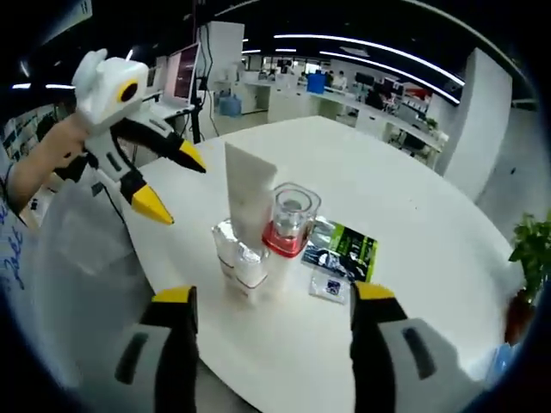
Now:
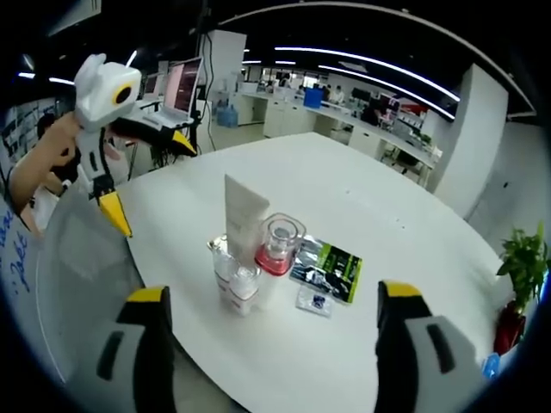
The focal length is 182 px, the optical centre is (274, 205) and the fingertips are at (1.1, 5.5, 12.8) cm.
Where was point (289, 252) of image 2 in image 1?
[301, 228]
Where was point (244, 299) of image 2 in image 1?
[252, 287]
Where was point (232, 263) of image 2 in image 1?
[237, 246]
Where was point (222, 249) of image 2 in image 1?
[227, 234]
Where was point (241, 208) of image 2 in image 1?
[245, 179]
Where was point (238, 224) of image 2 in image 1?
[242, 199]
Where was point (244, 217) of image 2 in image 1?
[248, 189]
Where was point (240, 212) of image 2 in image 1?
[244, 183]
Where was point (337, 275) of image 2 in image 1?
[352, 258]
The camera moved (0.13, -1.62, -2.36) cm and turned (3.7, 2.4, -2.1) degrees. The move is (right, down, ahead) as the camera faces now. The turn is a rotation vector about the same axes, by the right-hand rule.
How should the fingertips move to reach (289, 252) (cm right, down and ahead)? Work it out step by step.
Same point in image 1: (301, 228)
Lens distortion: too large to triangulate
Estimated depth ≈ 17.1 cm
Right of the camera ≈ 1.5 cm
Down from the camera ≈ 4.6 cm
From the fingertips = (right, down, depth) - fingertips = (1.5, 4.6, 17.1) - (1.1, 5.5, 12.8) = (0.4, -0.9, 4.3) cm
Would closing now pinch that exact spot? no
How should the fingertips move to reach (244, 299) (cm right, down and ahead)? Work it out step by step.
Same point in image 1: (252, 287)
Lens distortion: small
Without the rotation = (252, 287) rotated by (-3.7, -2.4, 2.1) degrees = (240, 301)
Parallax in x = 240 - 244 = -4 px, too small to triangulate
Estimated depth ≈ 18.4 cm
Right of the camera ≈ -3.3 cm
Down from the camera ≈ 10.7 cm
From the fingertips = (right, down, depth) - fingertips = (-3.3, 10.7, 18.4) - (1.1, 5.5, 12.8) = (-4.4, 5.2, 5.6) cm
Would closing now pinch that exact spot? no
